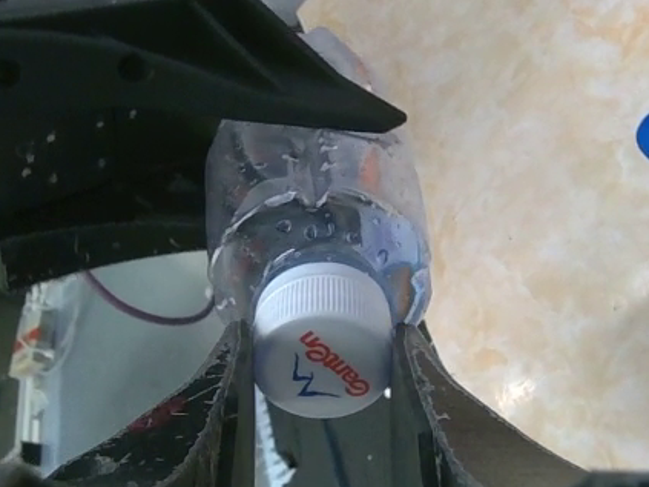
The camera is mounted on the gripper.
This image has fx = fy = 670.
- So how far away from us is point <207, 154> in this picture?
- 21.8 centimetres.
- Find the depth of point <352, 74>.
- 24.2 centimetres.
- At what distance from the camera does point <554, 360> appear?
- 35.3 centimetres.
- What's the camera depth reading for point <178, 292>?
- 68.8 centimetres.
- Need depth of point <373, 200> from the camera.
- 15.9 centimetres.
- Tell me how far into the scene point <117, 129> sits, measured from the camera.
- 21.6 centimetres.
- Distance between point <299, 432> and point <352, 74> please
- 30.6 centimetres.
